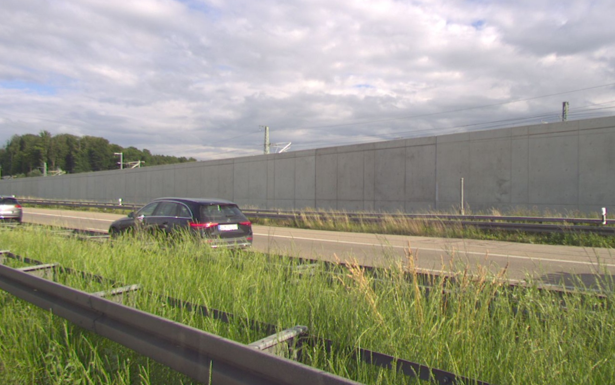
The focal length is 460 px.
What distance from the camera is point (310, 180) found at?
34.4 m

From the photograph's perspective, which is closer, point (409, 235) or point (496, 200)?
point (409, 235)

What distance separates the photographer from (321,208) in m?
33.5

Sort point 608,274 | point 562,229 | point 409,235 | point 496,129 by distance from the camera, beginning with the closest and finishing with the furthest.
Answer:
point 608,274
point 562,229
point 409,235
point 496,129

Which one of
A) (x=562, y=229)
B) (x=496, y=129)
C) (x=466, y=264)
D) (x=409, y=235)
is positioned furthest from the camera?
(x=496, y=129)

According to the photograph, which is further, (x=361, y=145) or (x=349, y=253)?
(x=361, y=145)

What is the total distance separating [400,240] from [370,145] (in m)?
13.8

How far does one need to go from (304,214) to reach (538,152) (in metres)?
18.3

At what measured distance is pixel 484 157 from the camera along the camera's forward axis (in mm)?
24748

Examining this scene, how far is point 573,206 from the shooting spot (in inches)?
849

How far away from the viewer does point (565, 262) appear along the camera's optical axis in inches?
430

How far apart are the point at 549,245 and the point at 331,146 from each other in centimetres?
1930

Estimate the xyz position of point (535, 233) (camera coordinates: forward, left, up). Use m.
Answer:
(17.27, -8.83, -1.55)

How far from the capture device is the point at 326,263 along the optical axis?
10806 mm

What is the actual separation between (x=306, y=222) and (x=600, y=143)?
18.4m

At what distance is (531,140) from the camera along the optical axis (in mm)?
22952

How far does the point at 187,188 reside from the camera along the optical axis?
152ft

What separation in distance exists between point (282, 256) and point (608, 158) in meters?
19.0

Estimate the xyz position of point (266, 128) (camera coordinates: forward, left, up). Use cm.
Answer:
(7069, 602, 945)

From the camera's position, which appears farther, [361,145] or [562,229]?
[361,145]

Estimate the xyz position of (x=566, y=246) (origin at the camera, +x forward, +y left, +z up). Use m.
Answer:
(15.22, -8.89, -1.82)

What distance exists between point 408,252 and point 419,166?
601 inches

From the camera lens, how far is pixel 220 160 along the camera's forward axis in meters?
42.5
